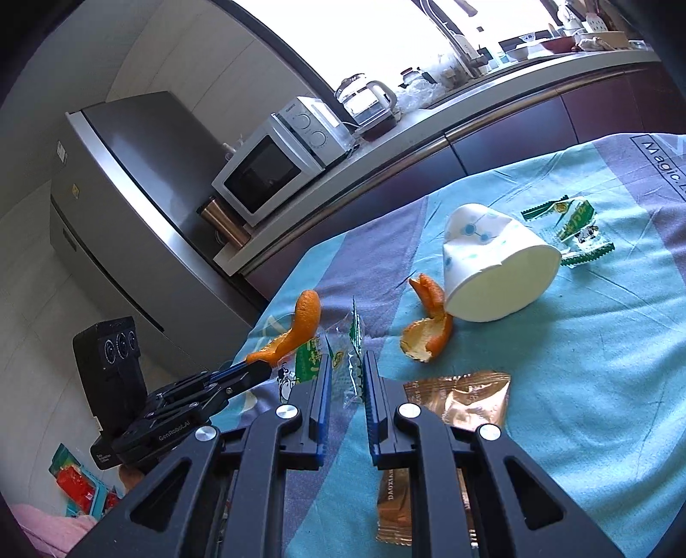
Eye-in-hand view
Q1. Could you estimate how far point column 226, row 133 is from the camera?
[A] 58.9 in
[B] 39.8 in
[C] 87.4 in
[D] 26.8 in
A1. B

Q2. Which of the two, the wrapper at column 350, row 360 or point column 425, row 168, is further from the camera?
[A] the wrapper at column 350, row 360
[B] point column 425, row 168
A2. B

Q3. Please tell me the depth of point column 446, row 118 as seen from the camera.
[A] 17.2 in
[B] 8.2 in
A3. A

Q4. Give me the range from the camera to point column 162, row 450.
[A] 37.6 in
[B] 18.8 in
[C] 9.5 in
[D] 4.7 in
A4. D

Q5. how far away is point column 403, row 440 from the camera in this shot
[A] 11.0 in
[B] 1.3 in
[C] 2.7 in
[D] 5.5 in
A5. C

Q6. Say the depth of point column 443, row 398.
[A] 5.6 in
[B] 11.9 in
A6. A

